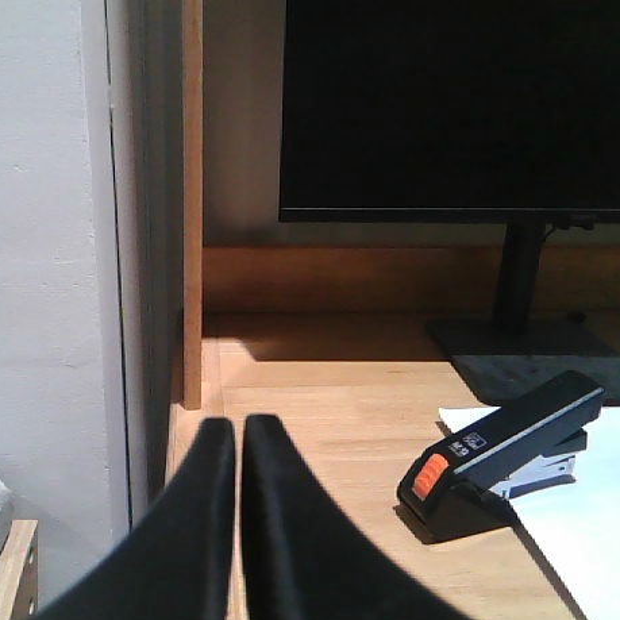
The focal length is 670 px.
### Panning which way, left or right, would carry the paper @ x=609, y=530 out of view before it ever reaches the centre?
left

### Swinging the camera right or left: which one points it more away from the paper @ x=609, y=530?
left

